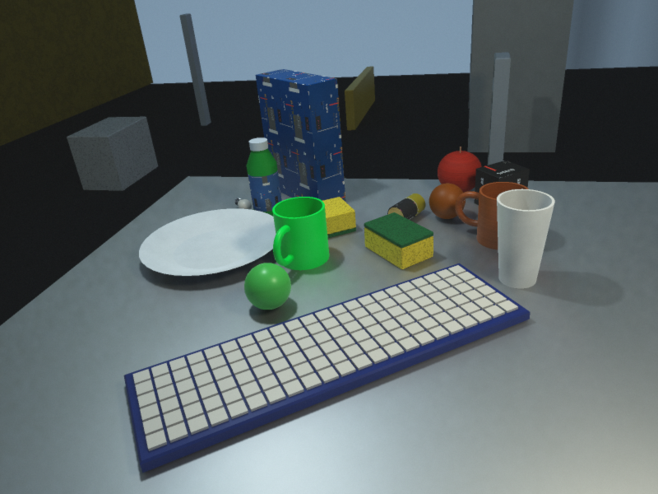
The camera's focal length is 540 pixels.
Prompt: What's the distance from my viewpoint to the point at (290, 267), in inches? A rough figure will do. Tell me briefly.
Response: Somewhere near 30in.

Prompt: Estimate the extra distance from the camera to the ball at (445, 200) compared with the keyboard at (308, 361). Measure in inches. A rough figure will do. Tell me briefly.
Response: My estimate is 10in.

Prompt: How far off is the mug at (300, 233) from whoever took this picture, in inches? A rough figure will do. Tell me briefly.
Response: 29in or so.

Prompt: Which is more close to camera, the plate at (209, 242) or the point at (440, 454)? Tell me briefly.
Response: The point at (440, 454) is the nearer one.

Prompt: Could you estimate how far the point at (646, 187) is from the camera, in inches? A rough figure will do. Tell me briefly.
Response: That's 36in.

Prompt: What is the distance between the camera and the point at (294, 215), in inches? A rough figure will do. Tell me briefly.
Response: 31in.

